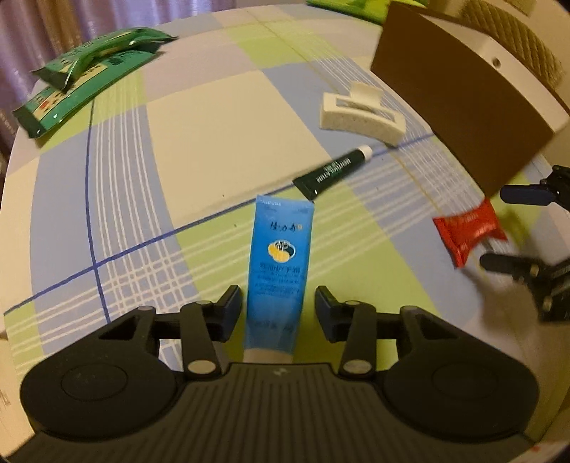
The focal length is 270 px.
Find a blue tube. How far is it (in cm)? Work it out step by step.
Pixel: (280, 263)
Endpoints: (248, 278), (306, 284)
Size in the image = √((306 − 248)² + (284 − 278)²) = 58 px
Actual size ≈ 3.0 cm
Distance from the camera = focal length × actual size ÷ size in the image = 270 × 3.0 ÷ 58 = 14.0 cm
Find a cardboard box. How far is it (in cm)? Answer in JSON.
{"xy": [463, 95], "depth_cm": 20.9}
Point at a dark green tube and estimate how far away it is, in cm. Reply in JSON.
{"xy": [333, 171], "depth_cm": 21.9}
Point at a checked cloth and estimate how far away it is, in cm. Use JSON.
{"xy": [213, 124], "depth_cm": 23.9}
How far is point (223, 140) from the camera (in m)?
0.231
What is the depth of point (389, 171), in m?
0.234
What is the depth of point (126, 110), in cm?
24.3
